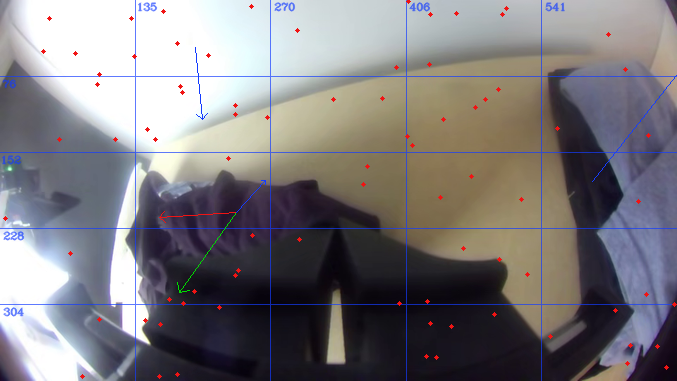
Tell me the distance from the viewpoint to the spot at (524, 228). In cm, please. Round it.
16 centimetres
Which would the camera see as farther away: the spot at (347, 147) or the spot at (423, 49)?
The spot at (423, 49)
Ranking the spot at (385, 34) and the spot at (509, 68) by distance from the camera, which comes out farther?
The spot at (385, 34)
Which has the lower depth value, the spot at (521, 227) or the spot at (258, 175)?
The spot at (521, 227)
